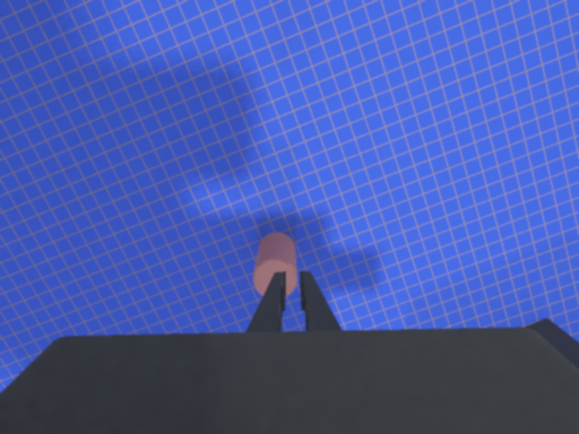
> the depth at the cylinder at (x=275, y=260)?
17.6 cm
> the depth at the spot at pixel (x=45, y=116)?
19.8 cm
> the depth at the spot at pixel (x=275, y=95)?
19.7 cm
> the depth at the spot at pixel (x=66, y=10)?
18.6 cm
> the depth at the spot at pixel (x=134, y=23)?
18.8 cm
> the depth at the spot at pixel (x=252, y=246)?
21.7 cm
